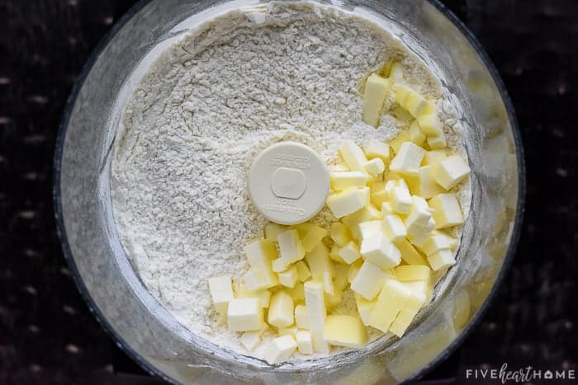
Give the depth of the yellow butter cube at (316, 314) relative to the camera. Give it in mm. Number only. 434
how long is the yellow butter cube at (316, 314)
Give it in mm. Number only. 32
